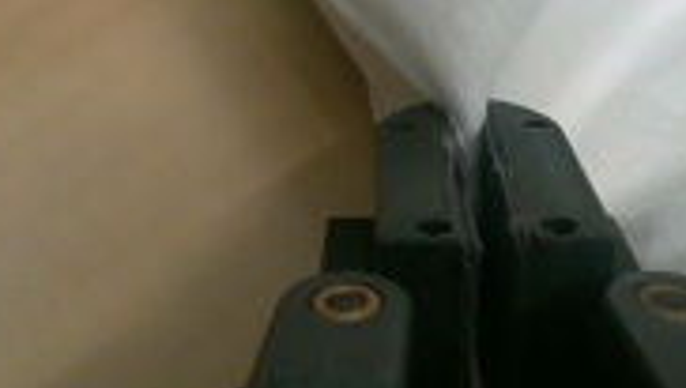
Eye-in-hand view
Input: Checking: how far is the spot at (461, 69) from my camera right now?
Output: about 10.1 cm
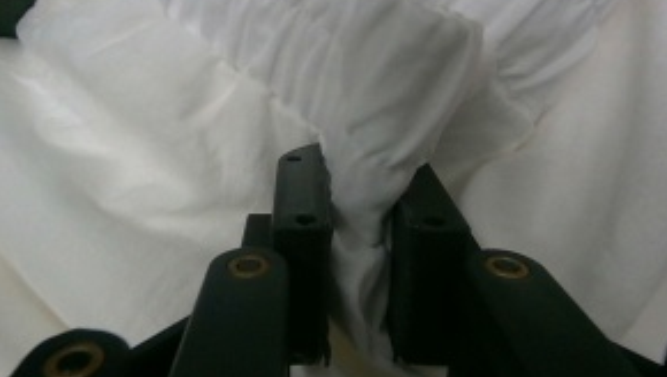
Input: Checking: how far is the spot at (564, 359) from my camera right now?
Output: about 5.6 cm
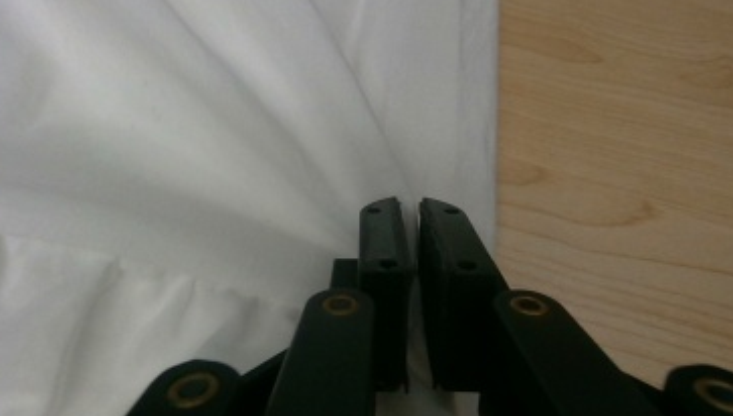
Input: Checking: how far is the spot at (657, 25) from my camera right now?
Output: about 17.8 cm
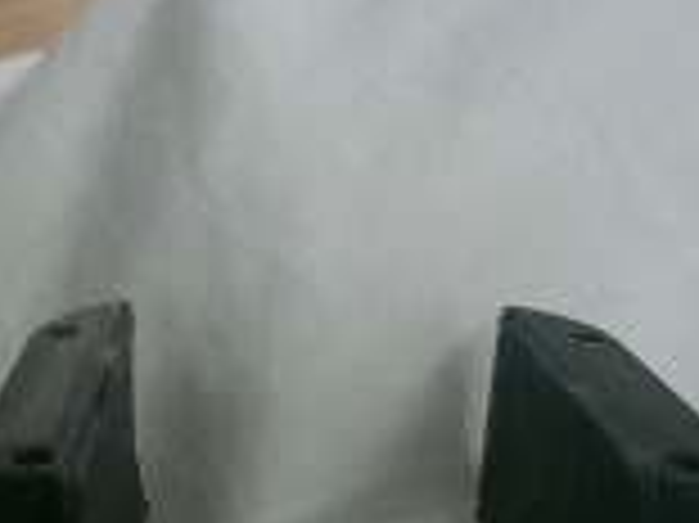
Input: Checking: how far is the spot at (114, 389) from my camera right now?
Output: about 8.8 cm
